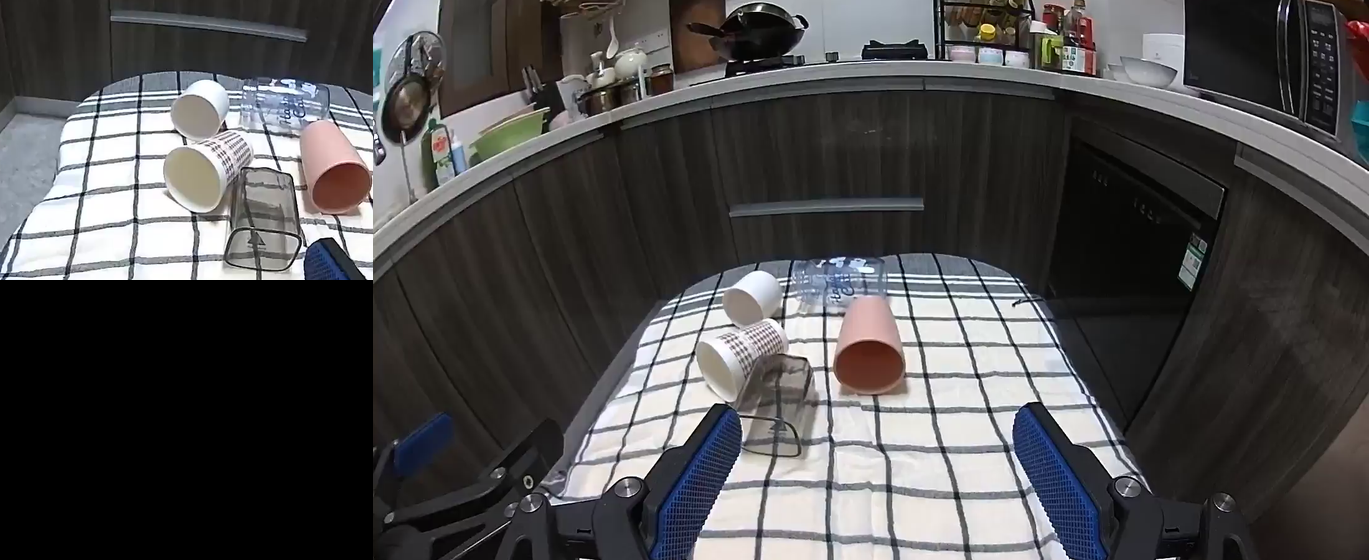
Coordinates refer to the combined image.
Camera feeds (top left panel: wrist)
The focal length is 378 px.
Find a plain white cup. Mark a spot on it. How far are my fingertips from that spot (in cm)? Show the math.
Where the fingertips would meet: at (147, 231), depth ≈ 13.1 cm
Plain white cup: at (201, 108), depth ≈ 47.6 cm
Forward = object depth − fingertip depth = 47.6 − 13.1 = 34.5 cm
Right of the fingertips ≈ 6.8 cm
Down from the fingertips ≈ -6.7 cm
Distance = √(forward² + right² + down²) = √(34.5² + 6.8² + (-6.7)²) = 35.8 cm
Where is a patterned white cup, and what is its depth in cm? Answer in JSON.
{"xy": [206, 169], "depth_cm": 36.9}
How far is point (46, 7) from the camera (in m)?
1.139
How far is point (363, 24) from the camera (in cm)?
94.5
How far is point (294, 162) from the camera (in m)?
0.466
